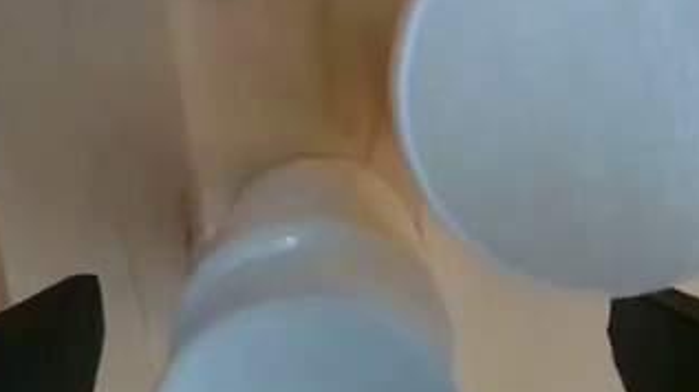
Could you estimate how far the spot at pixel x=316, y=205 is from the camera? Roughly is fine.
roughly 10 cm

If I drew a straight line from the spot at pixel x=89, y=93 to the spot at pixel x=490, y=142, how long would it be? Roughly is fine.
roughly 9 cm

Is it the case that the spot at pixel x=596, y=375 lies farther from the camera than the spot at pixel x=490, y=142?
yes

What's the camera depth reading for the spot at pixel x=479, y=124? Roughly is fine.
roughly 7 cm

Could you estimate how far the spot at pixel x=89, y=93 is from the camera? Roughly is fine.
roughly 14 cm

